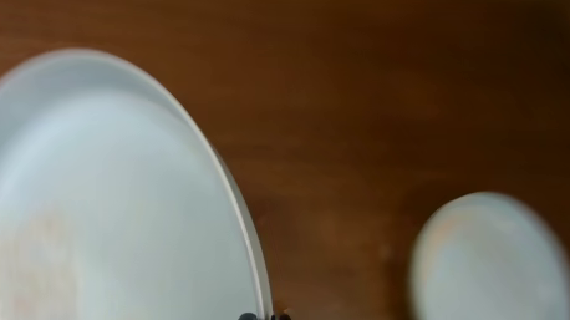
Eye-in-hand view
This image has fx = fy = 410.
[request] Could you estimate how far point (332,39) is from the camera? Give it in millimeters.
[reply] 421 mm
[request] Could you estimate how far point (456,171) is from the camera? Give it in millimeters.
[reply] 428 mm
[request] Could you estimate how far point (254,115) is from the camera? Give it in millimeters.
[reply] 353 mm
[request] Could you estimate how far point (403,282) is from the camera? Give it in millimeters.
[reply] 357 mm
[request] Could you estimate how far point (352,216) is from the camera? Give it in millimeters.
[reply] 358 mm
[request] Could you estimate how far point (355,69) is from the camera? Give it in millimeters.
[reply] 419 mm
